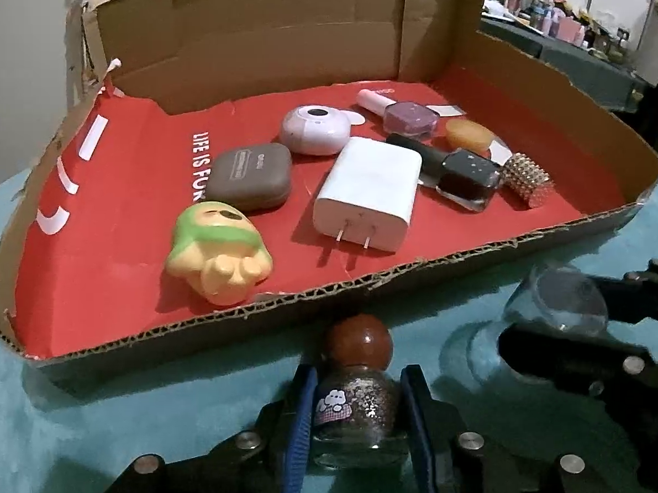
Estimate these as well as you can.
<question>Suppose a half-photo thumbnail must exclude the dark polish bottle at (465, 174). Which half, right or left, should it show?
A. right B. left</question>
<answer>B. left</answer>
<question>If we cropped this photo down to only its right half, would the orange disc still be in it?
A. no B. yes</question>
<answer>B. yes</answer>
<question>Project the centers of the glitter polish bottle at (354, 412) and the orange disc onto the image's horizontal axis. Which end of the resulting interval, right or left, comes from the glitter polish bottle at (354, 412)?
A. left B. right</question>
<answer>A. left</answer>
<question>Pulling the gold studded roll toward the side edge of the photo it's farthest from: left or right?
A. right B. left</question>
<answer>B. left</answer>
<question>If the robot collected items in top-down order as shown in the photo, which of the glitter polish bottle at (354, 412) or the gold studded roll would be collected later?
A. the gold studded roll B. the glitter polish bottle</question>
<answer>B. the glitter polish bottle</answer>
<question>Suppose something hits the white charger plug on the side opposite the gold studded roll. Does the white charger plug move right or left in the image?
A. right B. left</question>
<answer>A. right</answer>
